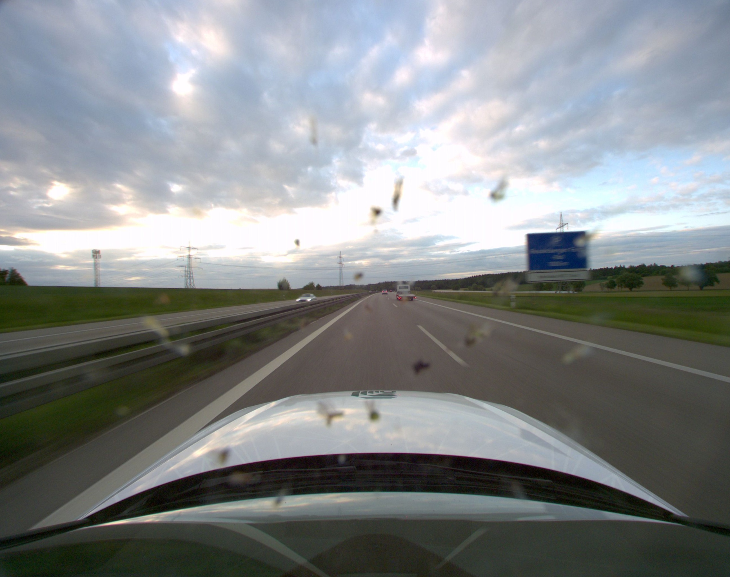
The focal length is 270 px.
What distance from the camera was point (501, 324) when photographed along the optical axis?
11.4 meters

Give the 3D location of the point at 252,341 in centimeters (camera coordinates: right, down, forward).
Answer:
(-351, 160, 817)

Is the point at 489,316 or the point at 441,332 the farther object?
the point at 489,316

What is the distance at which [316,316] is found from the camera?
15731 millimetres

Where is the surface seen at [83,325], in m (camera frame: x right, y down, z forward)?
(-17.60, 2.34, 16.75)

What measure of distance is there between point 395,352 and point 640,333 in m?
8.29

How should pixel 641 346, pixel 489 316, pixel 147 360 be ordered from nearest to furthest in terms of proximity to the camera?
pixel 147 360
pixel 641 346
pixel 489 316

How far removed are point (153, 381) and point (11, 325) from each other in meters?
19.9

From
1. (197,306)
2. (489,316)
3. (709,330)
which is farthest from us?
(197,306)

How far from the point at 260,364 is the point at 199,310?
91.0ft

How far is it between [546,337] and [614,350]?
5.73 ft

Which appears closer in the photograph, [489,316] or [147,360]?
[147,360]

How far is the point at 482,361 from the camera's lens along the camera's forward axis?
5655 mm

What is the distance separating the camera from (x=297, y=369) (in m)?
5.31

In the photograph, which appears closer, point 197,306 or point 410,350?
point 410,350

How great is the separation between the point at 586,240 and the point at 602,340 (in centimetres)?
1355

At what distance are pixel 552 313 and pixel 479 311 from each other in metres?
4.39

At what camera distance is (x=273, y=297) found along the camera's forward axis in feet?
188

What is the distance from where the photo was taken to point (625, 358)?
5721 millimetres

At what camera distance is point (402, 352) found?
6.60 meters

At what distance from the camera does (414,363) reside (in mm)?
5596

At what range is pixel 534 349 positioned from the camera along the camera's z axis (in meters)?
6.67

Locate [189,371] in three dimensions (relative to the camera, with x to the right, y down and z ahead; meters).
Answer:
(-3.44, 1.59, 5.20)
